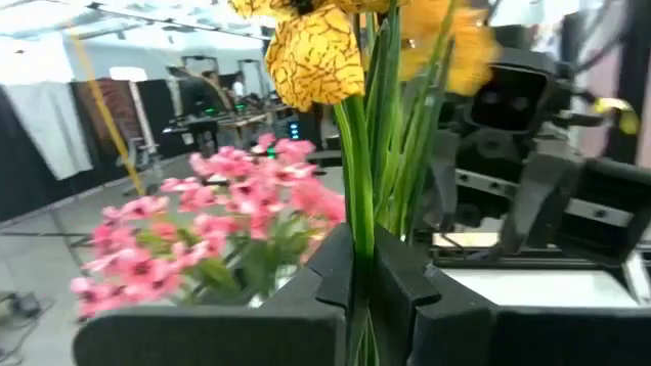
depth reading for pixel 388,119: 4 inches
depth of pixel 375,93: 4 inches
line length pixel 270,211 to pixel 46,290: 134 inches
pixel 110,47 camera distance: 172 inches
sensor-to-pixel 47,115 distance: 158 inches
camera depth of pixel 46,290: 106 inches
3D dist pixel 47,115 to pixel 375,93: 207 inches
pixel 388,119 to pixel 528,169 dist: 6 inches
